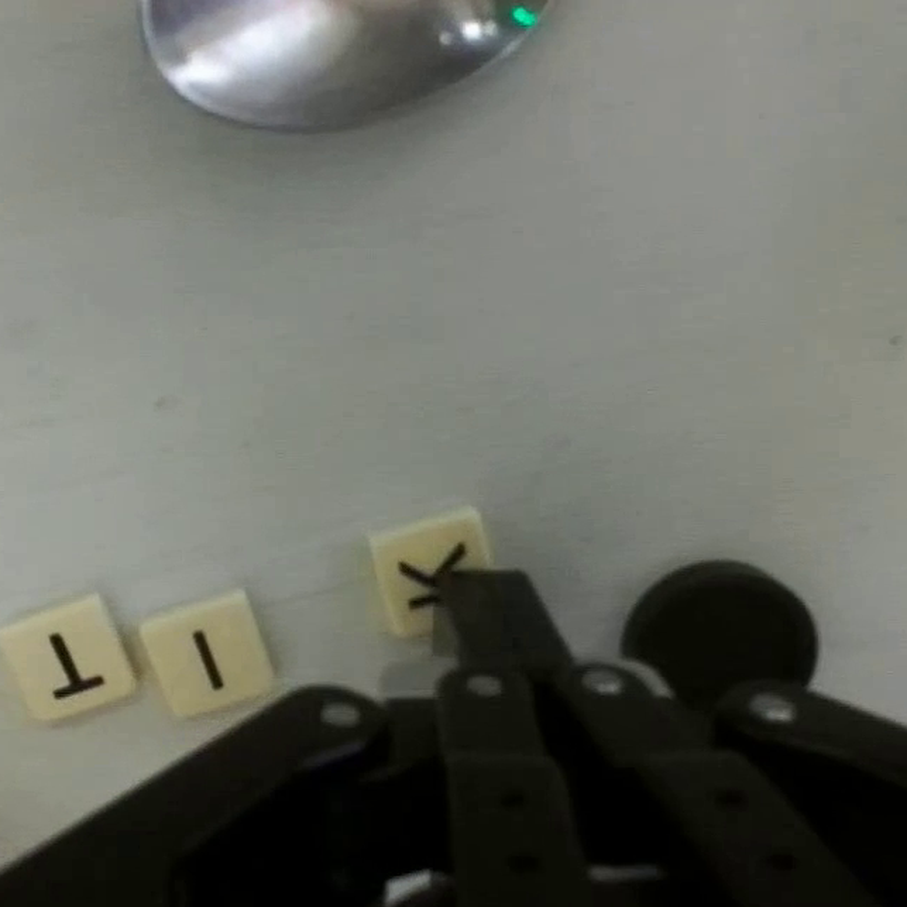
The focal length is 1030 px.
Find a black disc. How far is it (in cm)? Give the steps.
Position in the image: (720, 628)
Edge pixels: (623, 654), (808, 609)
Span in pixels = √((808 − 623)² + (654 − 609)²) = 190 px
True span ≈ 3.1 cm
Depth = focal length × true span / span in pixels = 1030 × 3.1 / 190 = 16.8 cm
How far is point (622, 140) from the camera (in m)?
0.154
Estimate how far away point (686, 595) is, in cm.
17.0
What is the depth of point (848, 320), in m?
0.162
